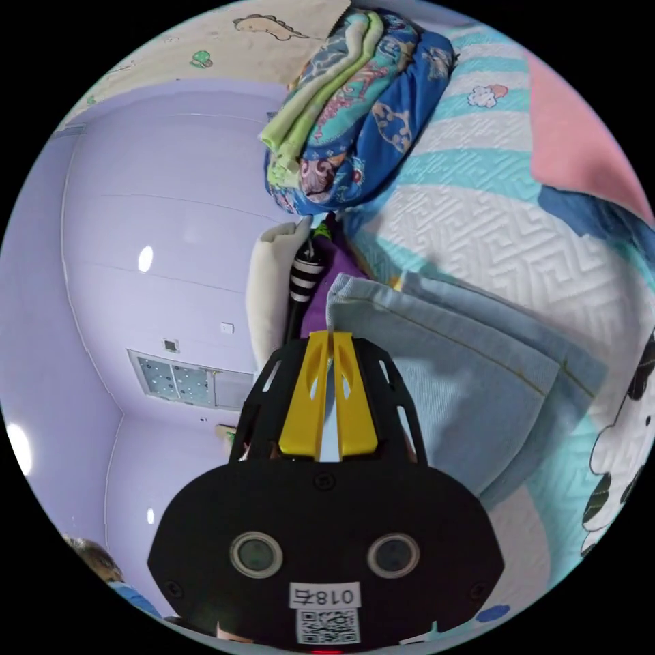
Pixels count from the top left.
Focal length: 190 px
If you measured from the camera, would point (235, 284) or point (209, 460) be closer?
point (235, 284)
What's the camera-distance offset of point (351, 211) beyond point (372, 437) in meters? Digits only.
0.392
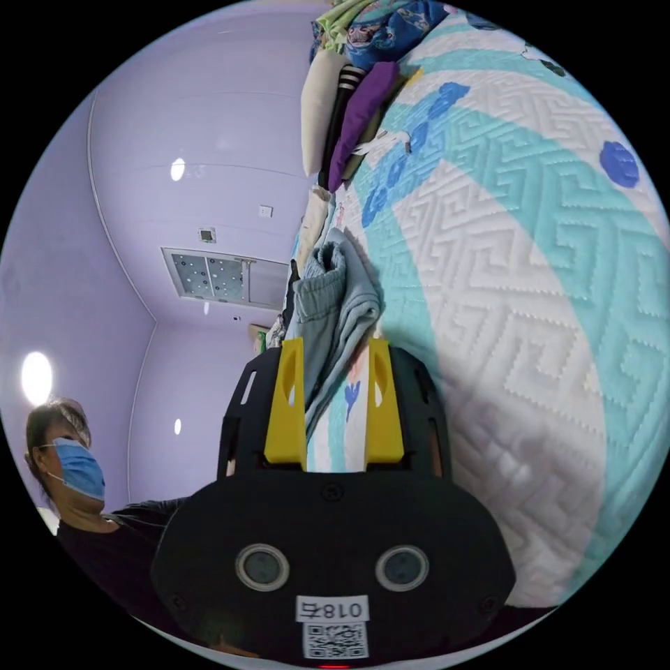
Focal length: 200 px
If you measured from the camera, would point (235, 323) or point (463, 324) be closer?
point (463, 324)
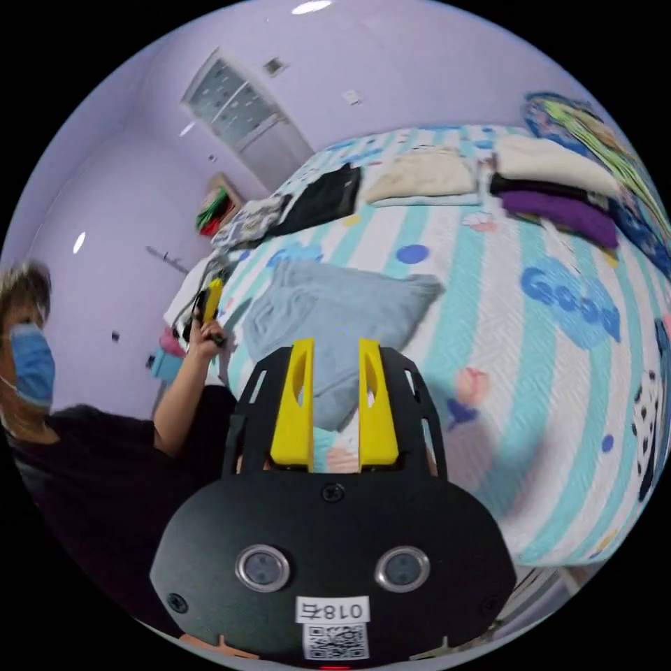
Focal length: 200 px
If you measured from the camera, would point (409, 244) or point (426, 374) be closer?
point (426, 374)
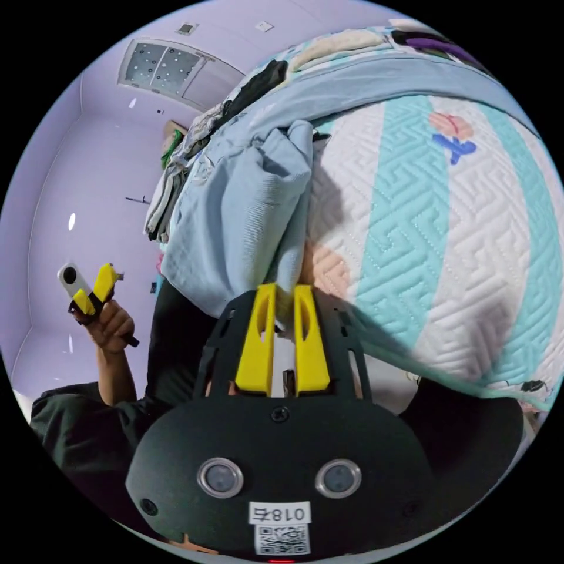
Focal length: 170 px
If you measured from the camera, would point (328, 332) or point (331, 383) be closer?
point (331, 383)
